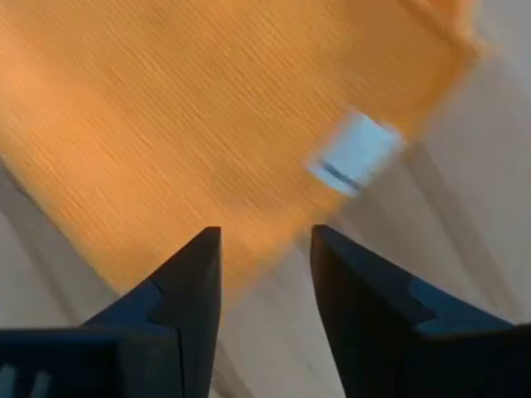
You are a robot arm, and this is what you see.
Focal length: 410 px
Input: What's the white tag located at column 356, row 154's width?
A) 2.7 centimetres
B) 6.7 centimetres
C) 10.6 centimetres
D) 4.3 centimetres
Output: A)
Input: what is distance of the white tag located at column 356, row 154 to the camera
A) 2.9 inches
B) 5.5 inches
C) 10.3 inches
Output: B)
